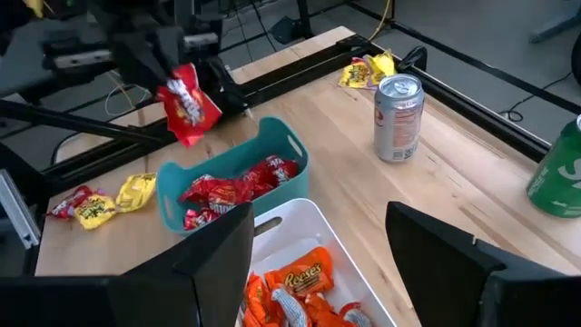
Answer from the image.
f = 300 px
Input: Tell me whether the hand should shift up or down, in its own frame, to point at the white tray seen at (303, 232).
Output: Down
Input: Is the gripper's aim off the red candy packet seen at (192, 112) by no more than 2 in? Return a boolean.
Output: False
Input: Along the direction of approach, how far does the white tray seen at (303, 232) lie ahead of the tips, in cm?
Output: Approximately 22.9 cm
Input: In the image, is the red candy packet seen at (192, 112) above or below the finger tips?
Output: Above
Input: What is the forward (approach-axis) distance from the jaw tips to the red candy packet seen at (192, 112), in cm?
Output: Approximately 20.0 cm
